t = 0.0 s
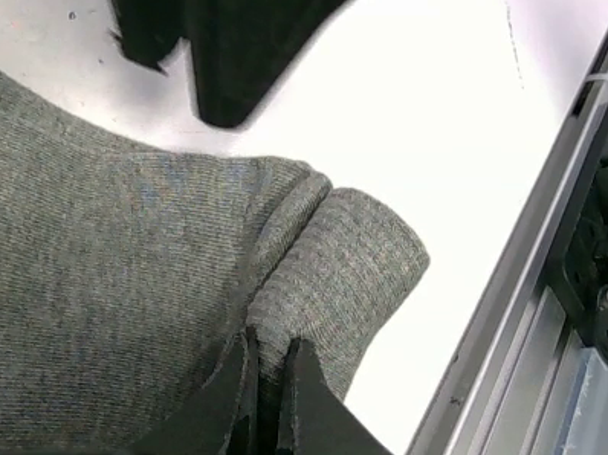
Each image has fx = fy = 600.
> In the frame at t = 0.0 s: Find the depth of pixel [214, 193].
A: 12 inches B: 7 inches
B
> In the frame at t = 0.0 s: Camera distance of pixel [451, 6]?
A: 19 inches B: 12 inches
B
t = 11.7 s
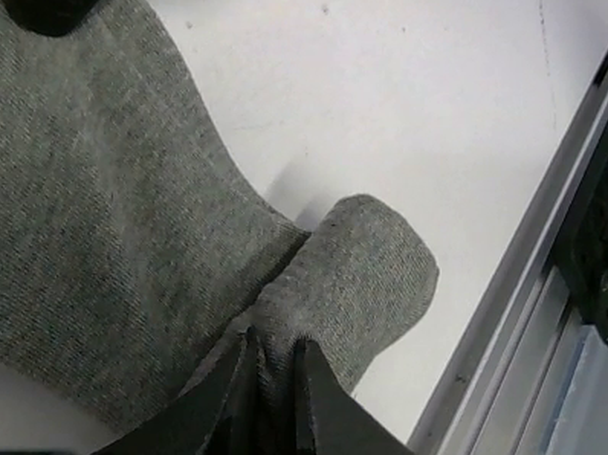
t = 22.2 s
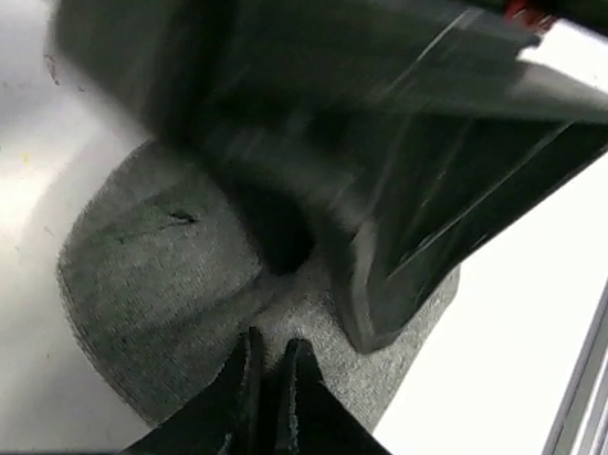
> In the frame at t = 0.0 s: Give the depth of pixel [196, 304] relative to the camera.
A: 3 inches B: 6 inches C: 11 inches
B
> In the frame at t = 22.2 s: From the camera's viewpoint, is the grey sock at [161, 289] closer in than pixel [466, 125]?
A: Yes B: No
B
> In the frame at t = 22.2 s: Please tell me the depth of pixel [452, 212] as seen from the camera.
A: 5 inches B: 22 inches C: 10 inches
A
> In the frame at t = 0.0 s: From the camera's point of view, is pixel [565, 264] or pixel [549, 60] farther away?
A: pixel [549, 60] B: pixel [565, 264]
A
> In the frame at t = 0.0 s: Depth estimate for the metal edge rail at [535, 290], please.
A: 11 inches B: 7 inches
A
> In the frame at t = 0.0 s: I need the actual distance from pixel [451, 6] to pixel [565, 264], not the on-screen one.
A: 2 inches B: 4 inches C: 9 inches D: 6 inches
D
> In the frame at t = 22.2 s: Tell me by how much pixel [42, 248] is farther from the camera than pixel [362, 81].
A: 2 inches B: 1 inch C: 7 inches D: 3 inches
D
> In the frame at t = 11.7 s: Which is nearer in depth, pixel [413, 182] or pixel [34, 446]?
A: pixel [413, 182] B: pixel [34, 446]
B
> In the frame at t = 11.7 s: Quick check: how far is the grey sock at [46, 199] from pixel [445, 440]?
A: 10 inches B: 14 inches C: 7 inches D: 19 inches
C
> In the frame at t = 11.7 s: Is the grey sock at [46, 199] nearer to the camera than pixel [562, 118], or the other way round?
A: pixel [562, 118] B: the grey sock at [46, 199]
B
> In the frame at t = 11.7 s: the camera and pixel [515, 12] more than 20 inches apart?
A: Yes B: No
B
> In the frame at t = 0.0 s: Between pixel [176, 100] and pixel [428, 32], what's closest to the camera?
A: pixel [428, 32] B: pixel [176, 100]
B
